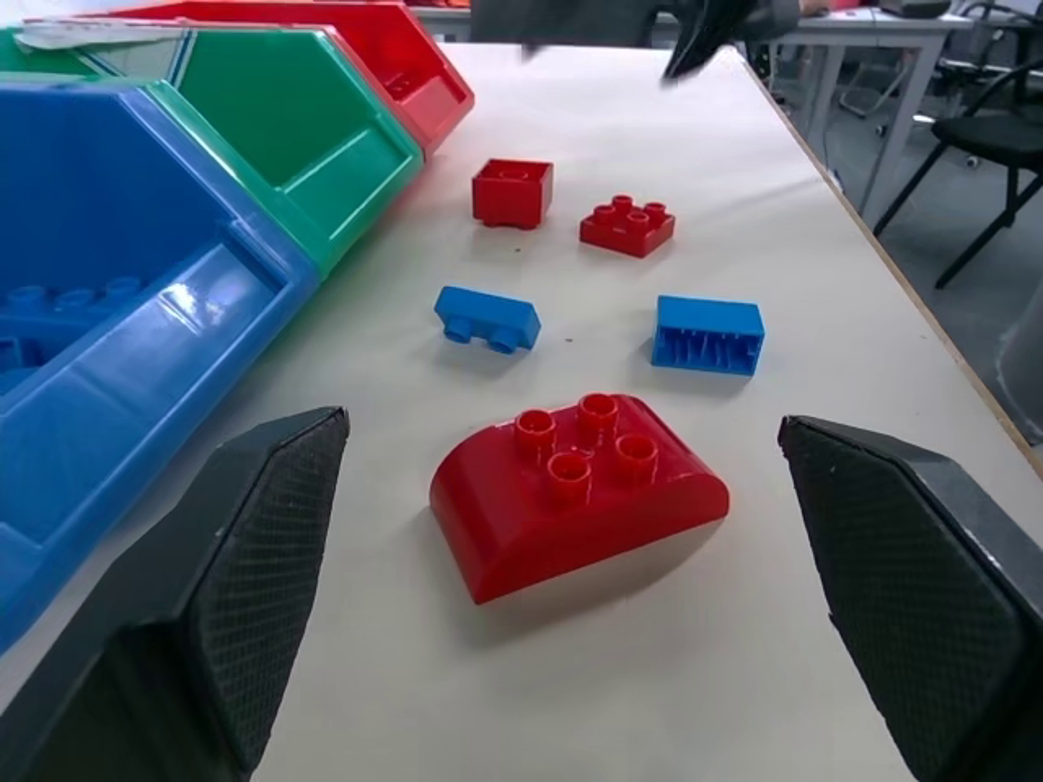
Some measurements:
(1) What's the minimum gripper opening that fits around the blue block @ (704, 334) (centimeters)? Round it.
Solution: 2 centimeters.
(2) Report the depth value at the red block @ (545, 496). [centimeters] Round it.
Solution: 14 centimeters.
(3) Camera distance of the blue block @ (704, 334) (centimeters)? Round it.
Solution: 20 centimeters.
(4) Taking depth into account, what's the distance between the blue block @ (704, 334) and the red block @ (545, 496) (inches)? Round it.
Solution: 4 inches.
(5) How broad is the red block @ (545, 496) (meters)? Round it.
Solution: 0.04 meters.
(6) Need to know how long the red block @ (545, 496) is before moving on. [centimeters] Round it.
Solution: 6 centimeters.
